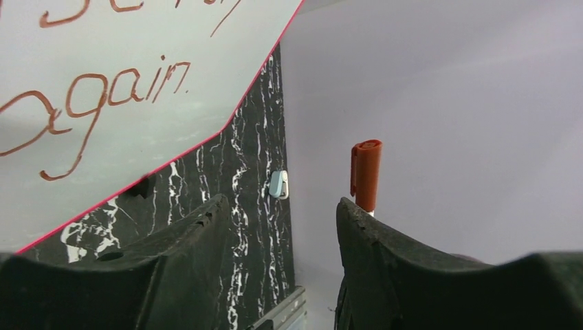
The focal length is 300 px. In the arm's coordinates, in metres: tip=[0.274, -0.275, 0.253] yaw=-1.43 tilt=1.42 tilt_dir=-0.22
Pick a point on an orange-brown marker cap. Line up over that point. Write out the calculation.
Orange-brown marker cap: pixel (365, 159)
Going straight down, the gripper lands at: (49, 220)
Gap right in the image: about 0.009 m
Gap up in the image: about 0.021 m
Image right, in the arm's axes = (cos(yaw), sin(yaw)) = (cos(-1.43), sin(-1.43)) = (0.140, -0.990)
Image up, in the arm's axes = (-sin(yaw), cos(yaw)) = (0.990, 0.140)
Move = gap right * image right + gap up * image up = 0.009 * (0.140, -0.990) + 0.021 * (0.990, 0.140) = (0.022, -0.006) m
Goal = tip + move = (0.274, -0.275) + (0.022, -0.006) = (0.296, -0.281) m
Distance to move = sqrt(0.022^2 + (-0.006)^2) = 0.023 m
Lined up to begin with (within 0.02 m)? 0.023 >= 0.02, so no
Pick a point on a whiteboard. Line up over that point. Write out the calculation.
Whiteboard: pixel (128, 72)
Going straight down, the gripper lands at: (49, 220)
Gap right in the image: about -0.029 m (measured parallel to the ground, though from here the point appears right of the landing spot)
Gap up in the image: about 0.084 m
Image right, in the arm's axes = (cos(yaw), sin(yaw)) = (cos(-1.43), sin(-1.43)) = (0.140, -0.990)
Image up, in the arm's axes = (-sin(yaw), cos(yaw)) = (0.990, 0.140)
Move = gap right * image right + gap up * image up = -0.029 * (0.140, -0.990) + 0.084 * (0.990, 0.140) = (0.079, 0.040) m
Goal = tip + move = (0.274, -0.275) + (0.079, 0.040) = (0.353, -0.235) m
Distance to move = sqrt(0.079^2 + 0.040^2) = 0.089 m
Lined up to begin with (within 0.02 m)? 0.089 >= 0.02, so no
